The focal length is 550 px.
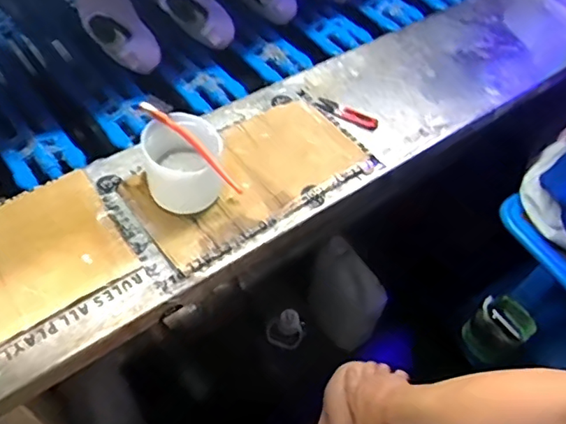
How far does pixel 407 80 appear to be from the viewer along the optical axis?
895 mm

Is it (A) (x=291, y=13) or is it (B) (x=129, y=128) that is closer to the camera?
(B) (x=129, y=128)

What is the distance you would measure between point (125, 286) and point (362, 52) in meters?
0.541

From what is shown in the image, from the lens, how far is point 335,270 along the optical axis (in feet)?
4.010

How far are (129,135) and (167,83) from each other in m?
0.147

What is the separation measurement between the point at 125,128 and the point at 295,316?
51.5 cm

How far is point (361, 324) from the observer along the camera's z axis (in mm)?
1238

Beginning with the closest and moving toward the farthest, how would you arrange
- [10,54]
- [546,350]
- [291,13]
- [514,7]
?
[10,54]
[291,13]
[514,7]
[546,350]

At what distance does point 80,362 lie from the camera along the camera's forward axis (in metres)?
0.594

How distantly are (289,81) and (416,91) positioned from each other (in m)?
0.206

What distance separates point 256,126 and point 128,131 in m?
0.195

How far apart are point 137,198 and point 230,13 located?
0.438m

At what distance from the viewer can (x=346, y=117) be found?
82.8 cm

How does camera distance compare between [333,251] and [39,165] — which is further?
[333,251]

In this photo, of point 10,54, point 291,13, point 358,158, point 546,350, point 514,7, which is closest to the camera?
point 358,158

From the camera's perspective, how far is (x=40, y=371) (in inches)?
22.47

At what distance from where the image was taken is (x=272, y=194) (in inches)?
28.47

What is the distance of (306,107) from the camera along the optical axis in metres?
0.831

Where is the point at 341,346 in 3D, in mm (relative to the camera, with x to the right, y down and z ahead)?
(143, 328, 1346)

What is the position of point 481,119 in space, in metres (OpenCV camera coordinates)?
(0.313, -0.146, 0.869)

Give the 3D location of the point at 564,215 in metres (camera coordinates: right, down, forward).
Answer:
(0.495, 0.006, 0.967)

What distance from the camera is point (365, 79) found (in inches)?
34.92

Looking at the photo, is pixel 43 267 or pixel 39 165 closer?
pixel 43 267
